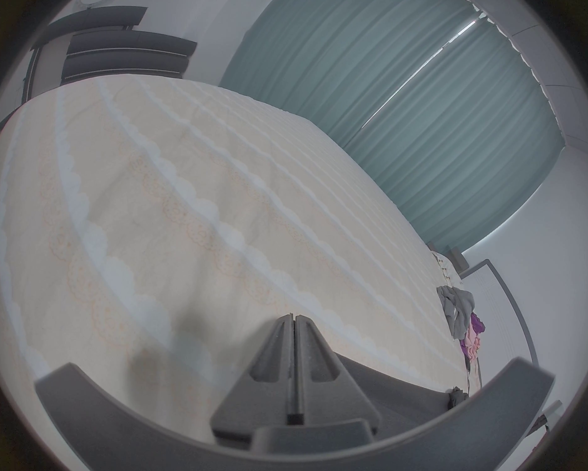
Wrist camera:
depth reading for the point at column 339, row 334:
12.6 cm
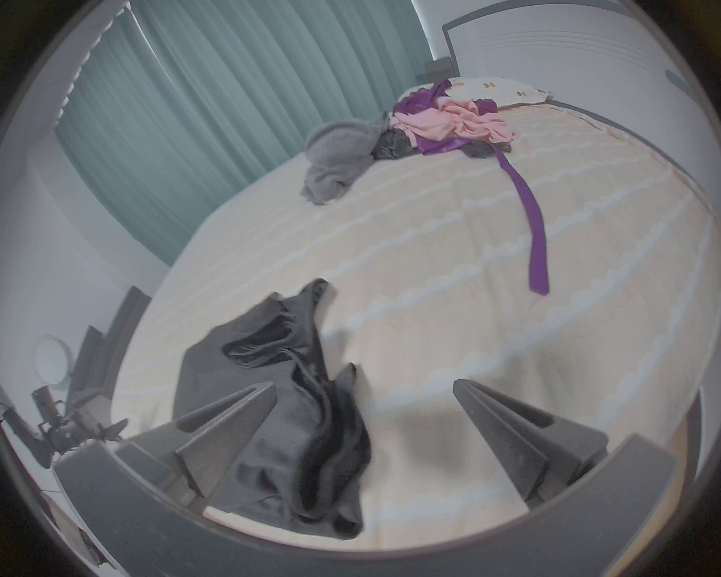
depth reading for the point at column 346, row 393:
13.1 cm
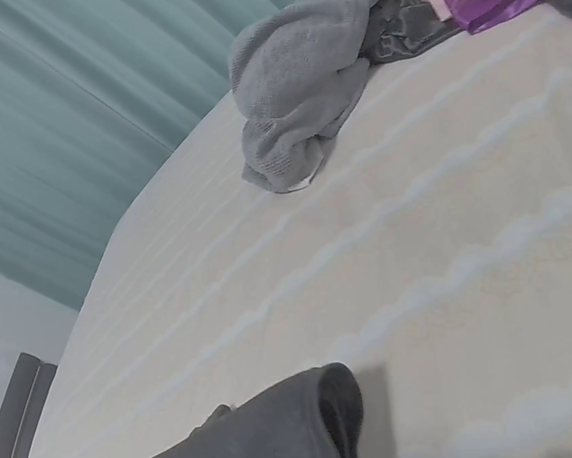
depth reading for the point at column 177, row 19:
133.8 cm
